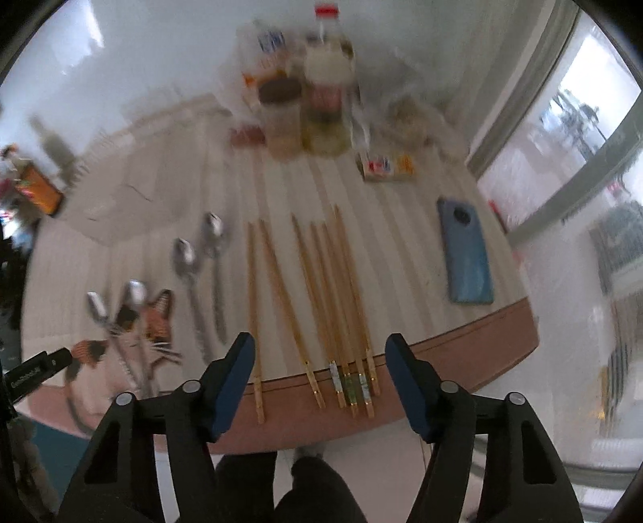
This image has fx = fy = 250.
Along the viewing direction, how far away is pixel <302, 158>, in cm? Tell me briefly.
30.3 centimetres, roughly.
What margin of depth does the blue phone at <463, 253> have over pixel <128, 383>, in cm? Tell me briefly.
7.8 centimetres.
Pick the nearer of pixel <263, 285> and pixel <167, 112>. Tell me briefly.
pixel <263, 285>
Is pixel <310, 132> less than 14 centimetres from the camera? Answer yes or no.
no
Estimate the distance between the camera and pixel <138, 297>. (in cm) Answer in a sentence.
I'd estimate 22.9 centimetres.
what depth is pixel <352, 361> at
(in cm) Tell me briefly.
22.8 centimetres from the camera.
how far pixel <138, 297> from pixel <352, 361>
(in cm) Tell me briefly.
About 24.9 centimetres apart.
Estimate the distance that separates pixel <263, 285> and the blue phone at <463, 253>. (in cm) Tell me briefly.
About 24.1 centimetres, straight-line.
